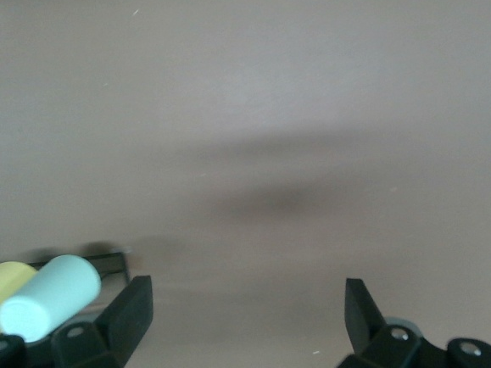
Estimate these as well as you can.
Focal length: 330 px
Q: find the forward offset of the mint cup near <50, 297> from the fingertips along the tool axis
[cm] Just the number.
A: 20.1
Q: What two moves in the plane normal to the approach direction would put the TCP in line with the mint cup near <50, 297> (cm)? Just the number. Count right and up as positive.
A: -24.4, -11.6
